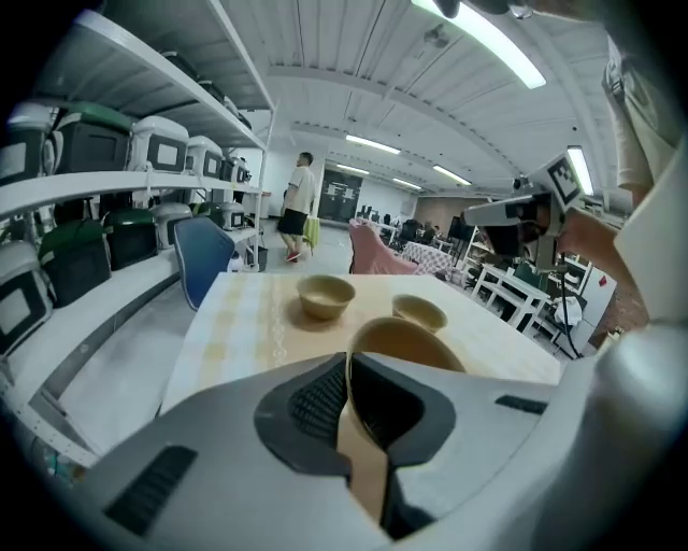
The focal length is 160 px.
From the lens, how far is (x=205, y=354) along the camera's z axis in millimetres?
167

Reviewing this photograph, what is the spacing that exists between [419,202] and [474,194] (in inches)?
77.46

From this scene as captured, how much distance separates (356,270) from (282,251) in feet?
6.148

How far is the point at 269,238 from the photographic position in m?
3.479

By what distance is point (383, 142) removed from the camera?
139.93 inches

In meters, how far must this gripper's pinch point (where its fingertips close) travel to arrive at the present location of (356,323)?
0.208

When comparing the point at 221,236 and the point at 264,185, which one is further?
the point at 264,185

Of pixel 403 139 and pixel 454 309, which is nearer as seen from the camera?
pixel 454 309

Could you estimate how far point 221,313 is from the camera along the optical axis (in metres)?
0.246

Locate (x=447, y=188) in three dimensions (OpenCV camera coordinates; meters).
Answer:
(3.762, -3.080, 5.039)

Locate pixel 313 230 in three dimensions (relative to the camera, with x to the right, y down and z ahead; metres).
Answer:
(-0.566, -0.727, 2.769)

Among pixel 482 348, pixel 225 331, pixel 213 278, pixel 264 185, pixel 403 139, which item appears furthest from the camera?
pixel 264 185

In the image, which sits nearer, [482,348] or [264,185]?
[482,348]

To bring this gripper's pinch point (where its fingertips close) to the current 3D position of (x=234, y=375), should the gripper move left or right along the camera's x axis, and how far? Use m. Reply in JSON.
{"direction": "left", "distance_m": 0.146}

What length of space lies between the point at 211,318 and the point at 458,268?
5587mm

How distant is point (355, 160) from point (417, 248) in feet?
13.297

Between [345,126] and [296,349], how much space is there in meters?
4.549

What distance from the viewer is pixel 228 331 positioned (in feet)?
0.714

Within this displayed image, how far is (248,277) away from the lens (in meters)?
0.383

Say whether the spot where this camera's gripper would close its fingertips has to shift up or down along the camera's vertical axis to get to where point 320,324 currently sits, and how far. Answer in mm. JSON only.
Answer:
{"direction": "down", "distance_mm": 43}

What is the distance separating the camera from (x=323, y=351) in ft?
0.771

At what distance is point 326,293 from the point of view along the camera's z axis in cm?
36.1

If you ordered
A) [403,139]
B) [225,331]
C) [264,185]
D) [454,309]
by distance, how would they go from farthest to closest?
[264,185], [403,139], [454,309], [225,331]

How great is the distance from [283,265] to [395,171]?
5.106 metres

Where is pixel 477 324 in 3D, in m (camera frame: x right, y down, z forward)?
(0.384, 0.152, 0.385)

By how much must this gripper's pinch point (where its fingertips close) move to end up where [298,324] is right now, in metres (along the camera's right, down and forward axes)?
(-0.093, 0.040, 0.167)

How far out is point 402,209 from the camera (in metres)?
5.541
